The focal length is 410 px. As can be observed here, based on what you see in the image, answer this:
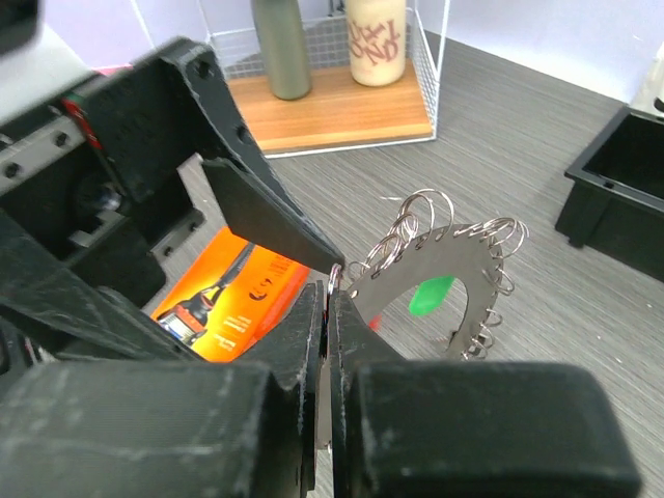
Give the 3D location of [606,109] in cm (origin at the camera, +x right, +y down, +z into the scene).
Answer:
(34.2, -17.4, 50.3)

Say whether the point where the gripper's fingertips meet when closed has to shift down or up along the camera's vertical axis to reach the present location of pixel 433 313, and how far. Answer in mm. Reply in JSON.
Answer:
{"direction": "down", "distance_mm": 40}

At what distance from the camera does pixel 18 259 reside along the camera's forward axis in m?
0.130

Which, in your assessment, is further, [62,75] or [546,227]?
[546,227]

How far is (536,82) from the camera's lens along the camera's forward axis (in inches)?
21.91

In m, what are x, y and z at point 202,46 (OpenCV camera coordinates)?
(-0.055, -0.085, 0.170)

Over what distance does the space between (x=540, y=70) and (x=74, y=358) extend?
65.2cm

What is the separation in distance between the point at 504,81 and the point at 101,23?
590 millimetres

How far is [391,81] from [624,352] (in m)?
0.426

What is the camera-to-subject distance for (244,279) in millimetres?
377

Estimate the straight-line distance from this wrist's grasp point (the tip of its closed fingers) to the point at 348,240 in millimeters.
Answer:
272

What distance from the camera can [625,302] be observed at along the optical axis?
13.50 inches

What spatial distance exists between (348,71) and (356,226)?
0.977 ft

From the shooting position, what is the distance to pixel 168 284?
0.410 metres

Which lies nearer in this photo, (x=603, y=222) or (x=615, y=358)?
(x=615, y=358)

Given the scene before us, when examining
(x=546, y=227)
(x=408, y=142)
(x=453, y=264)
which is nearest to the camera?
(x=453, y=264)

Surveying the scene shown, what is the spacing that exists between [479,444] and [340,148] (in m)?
0.500

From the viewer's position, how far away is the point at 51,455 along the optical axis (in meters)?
0.030

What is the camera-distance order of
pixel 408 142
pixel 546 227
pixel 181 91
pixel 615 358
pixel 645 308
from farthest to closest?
pixel 408 142 → pixel 546 227 → pixel 645 308 → pixel 615 358 → pixel 181 91

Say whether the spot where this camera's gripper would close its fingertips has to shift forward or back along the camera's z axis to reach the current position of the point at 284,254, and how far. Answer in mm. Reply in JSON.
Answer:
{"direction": "forward", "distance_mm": 65}

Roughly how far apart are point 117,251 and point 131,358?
5.6 centimetres

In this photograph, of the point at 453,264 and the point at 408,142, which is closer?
the point at 453,264

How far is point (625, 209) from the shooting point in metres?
0.325

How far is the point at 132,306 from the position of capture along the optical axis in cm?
15.1

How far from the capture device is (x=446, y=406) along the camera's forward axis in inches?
1.27

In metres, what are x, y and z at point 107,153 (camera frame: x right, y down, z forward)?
(-0.088, -0.037, 0.157)

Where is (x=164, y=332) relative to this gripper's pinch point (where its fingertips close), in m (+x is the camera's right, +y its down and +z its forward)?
(-0.061, 0.014, 0.003)
